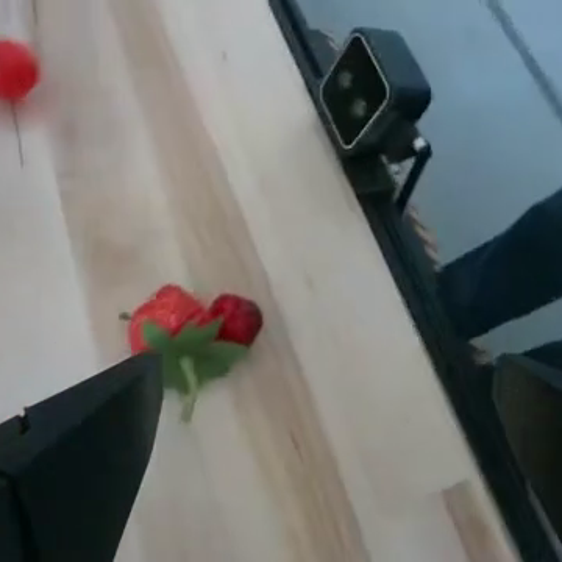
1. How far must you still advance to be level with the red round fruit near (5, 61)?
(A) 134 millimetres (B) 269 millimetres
(A)
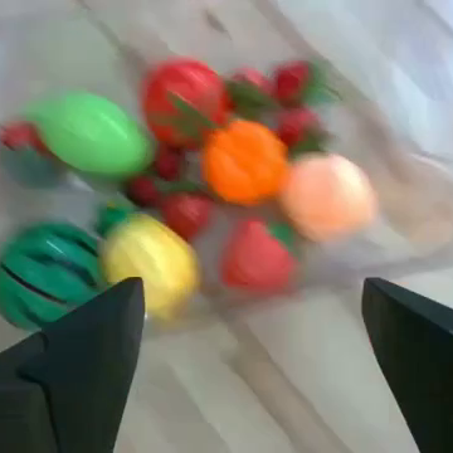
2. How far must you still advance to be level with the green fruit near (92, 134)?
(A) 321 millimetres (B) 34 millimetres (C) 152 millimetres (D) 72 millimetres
(C)
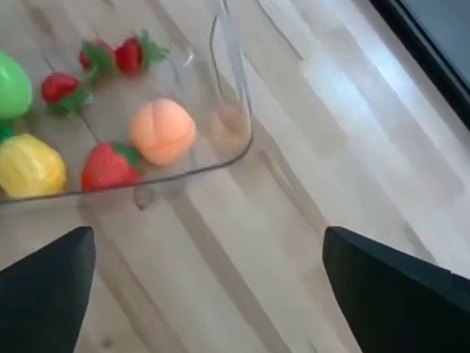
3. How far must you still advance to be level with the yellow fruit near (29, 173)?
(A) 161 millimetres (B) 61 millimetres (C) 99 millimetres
(A)
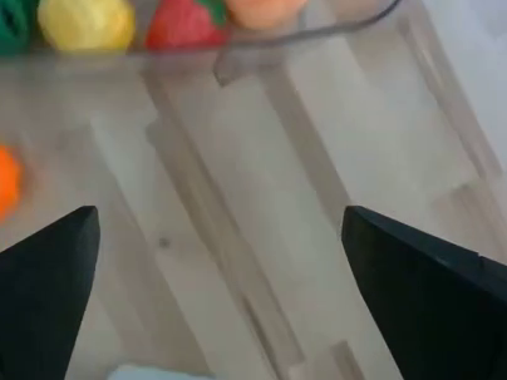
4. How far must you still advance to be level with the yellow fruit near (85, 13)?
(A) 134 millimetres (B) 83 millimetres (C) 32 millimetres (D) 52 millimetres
(A)
